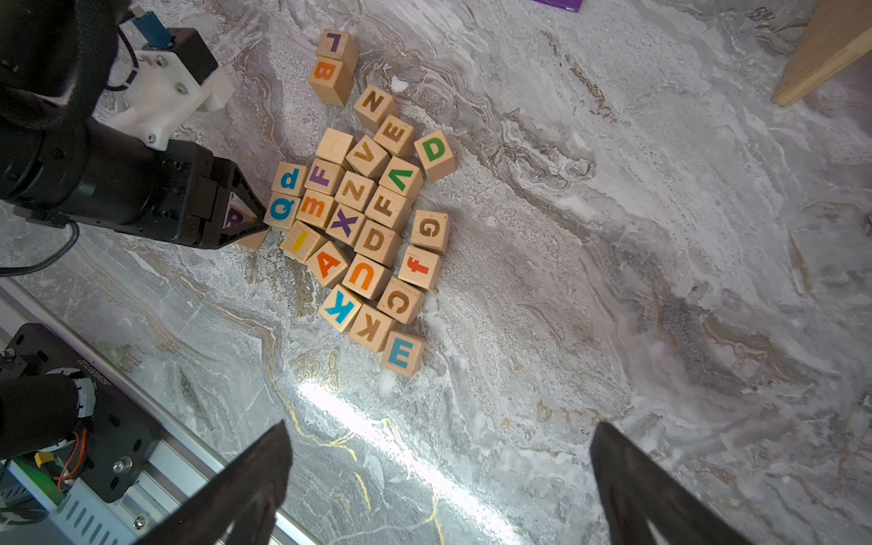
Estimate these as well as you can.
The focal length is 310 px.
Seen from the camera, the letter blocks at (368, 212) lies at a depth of 28.0 centimeters.
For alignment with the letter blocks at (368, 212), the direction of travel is left.
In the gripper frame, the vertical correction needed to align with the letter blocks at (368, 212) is 0.5 centimeters up.
